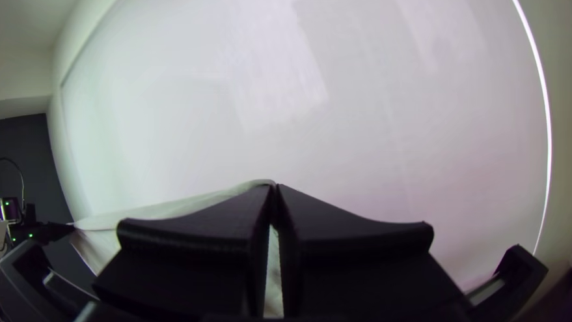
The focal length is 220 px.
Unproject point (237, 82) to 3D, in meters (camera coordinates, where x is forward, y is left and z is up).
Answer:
(0.426, 0.099, 0.158)

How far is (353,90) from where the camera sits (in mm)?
377

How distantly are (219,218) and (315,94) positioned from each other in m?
0.371

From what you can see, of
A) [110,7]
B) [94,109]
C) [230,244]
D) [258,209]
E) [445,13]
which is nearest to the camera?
[230,244]

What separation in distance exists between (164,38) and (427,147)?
649 millimetres

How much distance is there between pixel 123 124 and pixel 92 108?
25.0 cm

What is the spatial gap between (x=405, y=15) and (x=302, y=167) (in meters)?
0.364

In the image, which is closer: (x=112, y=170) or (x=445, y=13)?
(x=445, y=13)

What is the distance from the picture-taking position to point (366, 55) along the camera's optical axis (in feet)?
1.162

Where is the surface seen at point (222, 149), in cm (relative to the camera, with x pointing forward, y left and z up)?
(47.3, 13.8, 2.3)

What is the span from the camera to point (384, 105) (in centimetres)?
37.0

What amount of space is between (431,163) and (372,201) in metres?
0.142

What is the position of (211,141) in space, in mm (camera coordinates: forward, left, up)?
(475, 165, 40)

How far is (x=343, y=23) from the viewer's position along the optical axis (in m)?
0.347

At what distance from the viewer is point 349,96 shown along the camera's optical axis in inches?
15.01

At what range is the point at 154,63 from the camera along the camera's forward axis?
0.466 metres

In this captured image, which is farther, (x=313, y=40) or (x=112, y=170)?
(x=112, y=170)

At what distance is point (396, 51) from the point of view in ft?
1.110

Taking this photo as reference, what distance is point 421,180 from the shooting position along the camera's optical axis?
38.7cm

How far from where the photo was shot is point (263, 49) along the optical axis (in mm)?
395

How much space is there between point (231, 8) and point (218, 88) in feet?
0.586

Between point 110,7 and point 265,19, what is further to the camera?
point 110,7

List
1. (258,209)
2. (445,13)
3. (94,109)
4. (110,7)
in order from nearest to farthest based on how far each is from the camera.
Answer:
(258,209) → (445,13) → (110,7) → (94,109)
